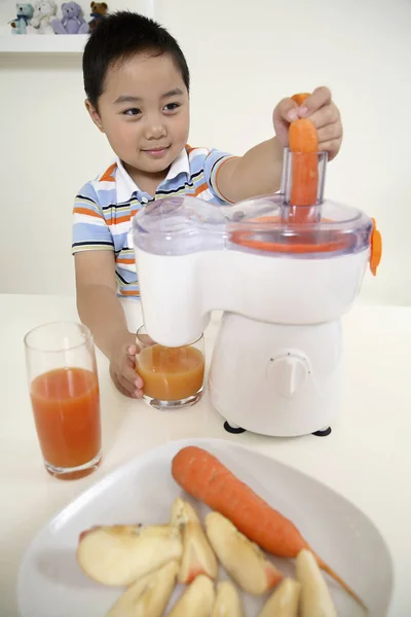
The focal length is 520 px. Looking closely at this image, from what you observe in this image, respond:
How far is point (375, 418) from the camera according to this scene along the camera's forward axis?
2.37 ft

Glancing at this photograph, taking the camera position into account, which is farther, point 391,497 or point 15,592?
point 391,497

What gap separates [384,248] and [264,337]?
1787 millimetres

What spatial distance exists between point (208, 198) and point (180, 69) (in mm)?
293

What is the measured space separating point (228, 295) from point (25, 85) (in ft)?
6.24

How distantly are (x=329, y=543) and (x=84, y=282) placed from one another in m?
0.72

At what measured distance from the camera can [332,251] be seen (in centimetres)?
57

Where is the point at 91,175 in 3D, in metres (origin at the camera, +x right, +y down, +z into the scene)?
(-0.49, -0.57, 2.23)

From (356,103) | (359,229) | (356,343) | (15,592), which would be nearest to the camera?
(15,592)

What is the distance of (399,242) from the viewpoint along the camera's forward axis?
7.26 ft

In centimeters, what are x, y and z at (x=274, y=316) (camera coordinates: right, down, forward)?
(8, 1, 59)

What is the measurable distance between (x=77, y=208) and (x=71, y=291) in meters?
1.35

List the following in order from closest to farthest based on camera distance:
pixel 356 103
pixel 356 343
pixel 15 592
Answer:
pixel 15 592, pixel 356 343, pixel 356 103

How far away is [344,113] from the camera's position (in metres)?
2.03

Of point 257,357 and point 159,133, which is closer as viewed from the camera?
point 257,357

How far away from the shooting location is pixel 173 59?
1010mm

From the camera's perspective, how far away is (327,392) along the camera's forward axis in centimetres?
65

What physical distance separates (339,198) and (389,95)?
43 centimetres

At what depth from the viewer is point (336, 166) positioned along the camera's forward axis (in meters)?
2.13

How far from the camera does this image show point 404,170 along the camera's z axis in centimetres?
212

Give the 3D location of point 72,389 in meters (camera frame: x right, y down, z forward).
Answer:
(-0.15, 0.09, 0.60)

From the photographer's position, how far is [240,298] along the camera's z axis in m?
0.61

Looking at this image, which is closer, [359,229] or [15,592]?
[15,592]
